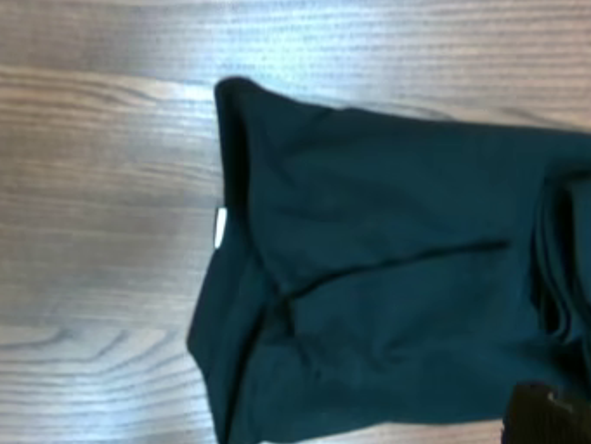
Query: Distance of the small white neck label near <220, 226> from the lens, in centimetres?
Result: about 35.8 cm
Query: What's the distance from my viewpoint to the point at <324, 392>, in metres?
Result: about 0.386 m
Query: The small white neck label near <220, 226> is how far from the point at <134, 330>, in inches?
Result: about 3.5 in
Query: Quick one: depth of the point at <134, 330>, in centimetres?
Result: about 36.1 cm
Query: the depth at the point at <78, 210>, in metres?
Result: about 0.337 m
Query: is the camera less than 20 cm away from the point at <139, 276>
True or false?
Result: false
